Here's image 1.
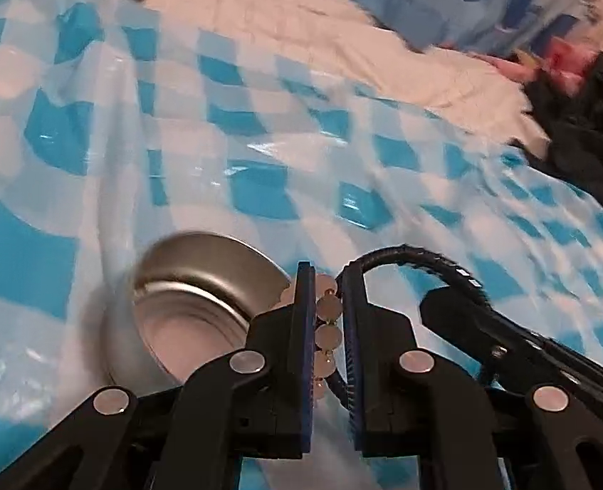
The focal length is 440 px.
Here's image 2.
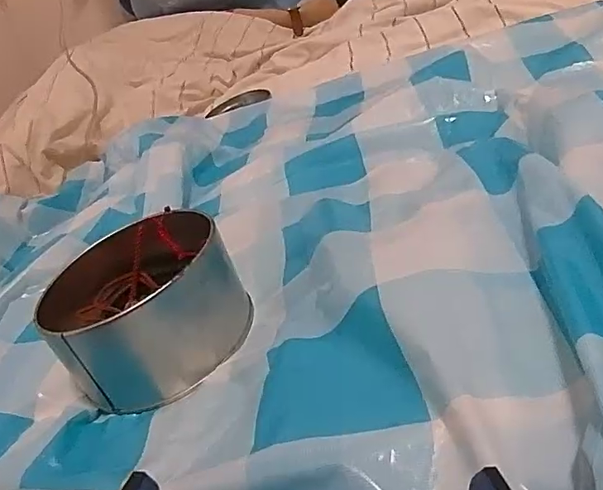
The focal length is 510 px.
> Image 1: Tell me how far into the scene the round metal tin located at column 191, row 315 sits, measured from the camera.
Seen from the camera, the round metal tin located at column 191, row 315 lies at a depth of 22.3 centimeters.
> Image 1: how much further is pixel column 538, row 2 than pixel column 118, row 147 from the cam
How much farther pixel column 538, row 2 is than pixel column 118, row 147 from the camera: 80.6 centimeters.
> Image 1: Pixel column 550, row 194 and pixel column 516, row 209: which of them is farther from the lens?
Seen from the camera, of pixel column 550, row 194 and pixel column 516, row 209 the further one is pixel column 550, row 194.
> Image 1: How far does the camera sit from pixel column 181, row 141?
The scene depth at pixel column 181, row 141 is 33.3 centimeters.
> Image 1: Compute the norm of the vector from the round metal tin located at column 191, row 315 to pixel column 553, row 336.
The 3D distance between the round metal tin located at column 191, row 315 and pixel column 553, row 336 comes to 35.6 centimeters.
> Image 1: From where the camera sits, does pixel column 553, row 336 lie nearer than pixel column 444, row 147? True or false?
True
